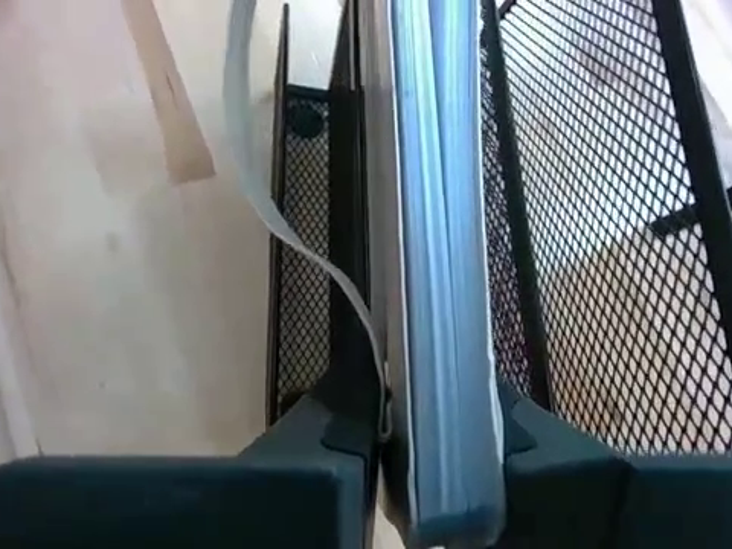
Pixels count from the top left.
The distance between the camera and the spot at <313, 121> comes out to 0.235 m.
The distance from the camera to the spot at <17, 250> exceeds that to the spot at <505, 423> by 0.119 m.
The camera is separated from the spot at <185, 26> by 0.232 m.
